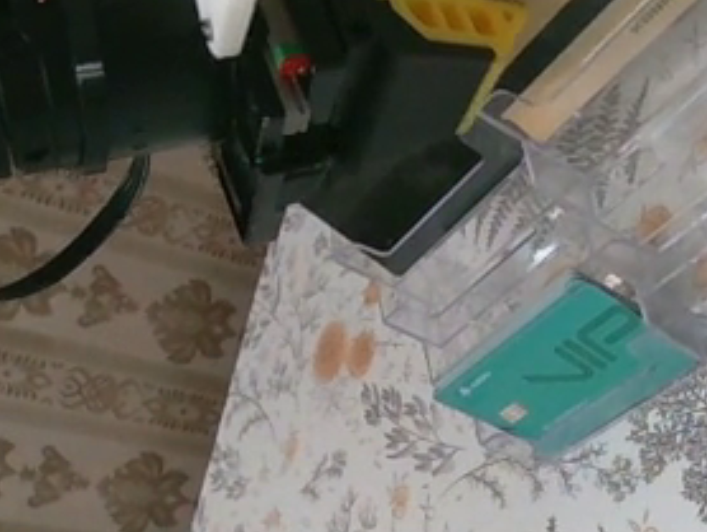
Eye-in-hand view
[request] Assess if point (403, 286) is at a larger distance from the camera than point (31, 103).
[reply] Yes.
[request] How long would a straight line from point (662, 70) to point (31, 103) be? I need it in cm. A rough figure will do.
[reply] I'd say 27 cm.
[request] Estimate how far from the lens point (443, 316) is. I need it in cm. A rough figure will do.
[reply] Roughly 41 cm from the viewpoint.
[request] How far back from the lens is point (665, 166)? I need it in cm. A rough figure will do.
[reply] Looks like 40 cm.
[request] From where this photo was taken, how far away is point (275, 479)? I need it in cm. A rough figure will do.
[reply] Around 64 cm.
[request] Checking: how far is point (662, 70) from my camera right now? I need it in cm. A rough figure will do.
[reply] I'd say 42 cm.
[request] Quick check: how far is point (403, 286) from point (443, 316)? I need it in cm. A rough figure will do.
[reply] I get 3 cm.
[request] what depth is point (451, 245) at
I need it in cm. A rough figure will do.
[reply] Looks like 41 cm.
